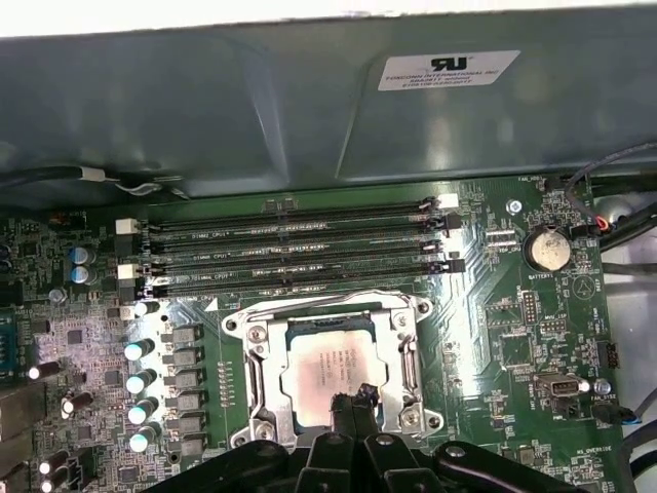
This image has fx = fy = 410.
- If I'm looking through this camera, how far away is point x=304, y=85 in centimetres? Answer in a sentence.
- The camera is 10.0 centimeters from point x=304, y=85.
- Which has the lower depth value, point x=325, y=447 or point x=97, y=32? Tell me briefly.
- Point x=97, y=32, I think.
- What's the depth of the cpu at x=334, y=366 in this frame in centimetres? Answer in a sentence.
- The cpu at x=334, y=366 sits about 19.3 centimeters away.
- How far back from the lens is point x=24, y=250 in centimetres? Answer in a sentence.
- I'd estimate 19.8 centimeters.
